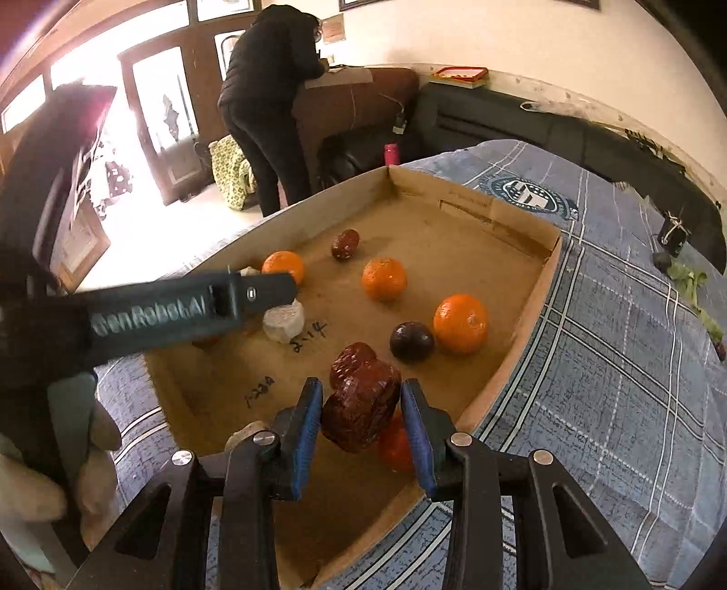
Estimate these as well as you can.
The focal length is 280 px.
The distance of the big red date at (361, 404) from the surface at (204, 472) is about 64 mm.
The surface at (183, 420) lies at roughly 129 mm from the camera.
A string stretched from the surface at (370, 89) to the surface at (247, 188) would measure 1131 mm.
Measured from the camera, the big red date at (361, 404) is 106 mm away.
